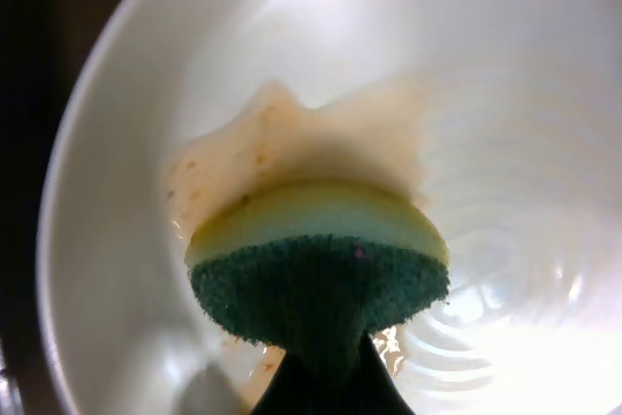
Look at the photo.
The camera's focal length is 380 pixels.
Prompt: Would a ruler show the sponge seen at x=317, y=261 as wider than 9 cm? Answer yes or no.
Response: no

